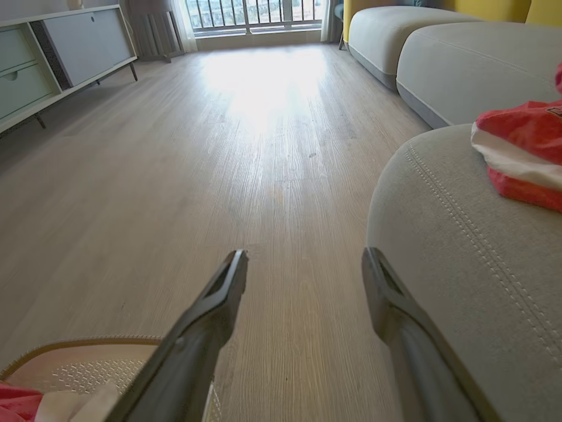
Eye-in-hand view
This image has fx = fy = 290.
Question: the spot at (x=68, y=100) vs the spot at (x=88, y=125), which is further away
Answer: Depth comparison of the spot at (x=68, y=100) and the spot at (x=88, y=125): the farther is the spot at (x=68, y=100).

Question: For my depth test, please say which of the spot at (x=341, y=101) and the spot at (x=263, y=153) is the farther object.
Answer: Between the spot at (x=341, y=101) and the spot at (x=263, y=153), the object deeper in the scene is the spot at (x=341, y=101).

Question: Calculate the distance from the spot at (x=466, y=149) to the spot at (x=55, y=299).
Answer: Measured in 3D, the distance from the spot at (x=466, y=149) to the spot at (x=55, y=299) is 0.9 meters.

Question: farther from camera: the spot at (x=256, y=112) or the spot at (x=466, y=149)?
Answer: Of the pair the spot at (x=256, y=112) and the spot at (x=466, y=149), the one farther out is the spot at (x=256, y=112).

